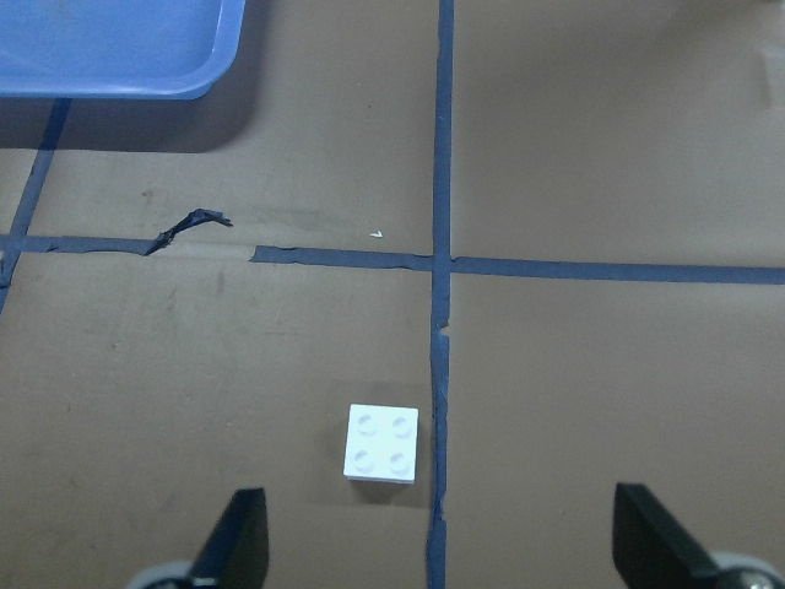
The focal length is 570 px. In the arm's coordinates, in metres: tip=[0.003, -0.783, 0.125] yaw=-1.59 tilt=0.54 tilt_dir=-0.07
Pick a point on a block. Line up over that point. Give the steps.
Block: pixel (383, 432)
Spot straight below the gripper: (416, 521)
Gap right in the image ≈ -0.015 m
Gap up in the image ≈ 0.036 m
Image right, in the arm's axes = (cos(yaw), sin(yaw)) = (cos(-1.59), sin(-1.59)) = (-0.019, -1.000)
Image up, in the arm's axes = (-sin(yaw), cos(yaw)) = (1.000, -0.019)
Move = gap right * image right + gap up * image up = -0.015 * (-0.019, -1.000) + 0.036 * (1.000, -0.019) = (0.036, 0.014) m
New position = tip + move = (0.003, -0.783) + (0.036, 0.014) = (0.039, -0.769) m
Length of the move = sqrt(0.036^2 + 0.014^2) = 0.039 m
Already lined up (within 0.02 m)? 0.039 >= 0.02, so no
